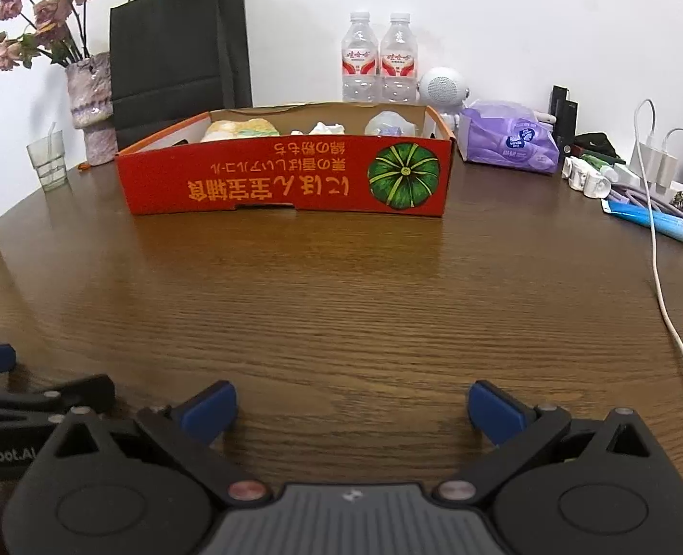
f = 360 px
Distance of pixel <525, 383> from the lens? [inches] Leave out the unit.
6.1

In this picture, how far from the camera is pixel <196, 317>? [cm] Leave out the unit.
20.2

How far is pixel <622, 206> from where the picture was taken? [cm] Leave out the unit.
33.4

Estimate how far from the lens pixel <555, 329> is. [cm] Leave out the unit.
18.5

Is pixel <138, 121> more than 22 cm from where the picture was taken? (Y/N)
Y.

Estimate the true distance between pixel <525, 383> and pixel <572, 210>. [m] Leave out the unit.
0.277

